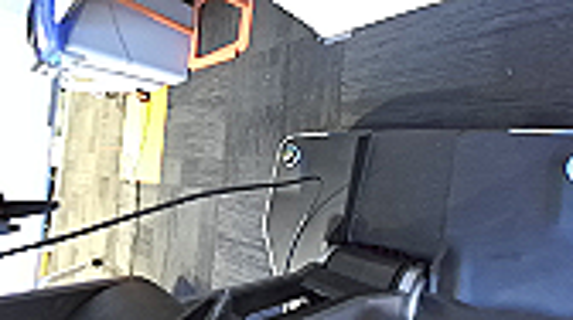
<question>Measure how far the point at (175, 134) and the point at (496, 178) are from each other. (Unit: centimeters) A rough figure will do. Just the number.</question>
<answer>155</answer>
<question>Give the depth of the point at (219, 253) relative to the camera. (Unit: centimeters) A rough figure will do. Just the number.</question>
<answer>134</answer>
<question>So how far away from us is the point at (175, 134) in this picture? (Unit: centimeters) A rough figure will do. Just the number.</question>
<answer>170</answer>
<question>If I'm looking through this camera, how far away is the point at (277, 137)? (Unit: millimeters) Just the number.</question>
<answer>1182</answer>
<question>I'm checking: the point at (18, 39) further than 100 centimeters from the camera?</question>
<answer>yes</answer>
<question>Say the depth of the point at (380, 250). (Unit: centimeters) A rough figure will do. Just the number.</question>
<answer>59</answer>
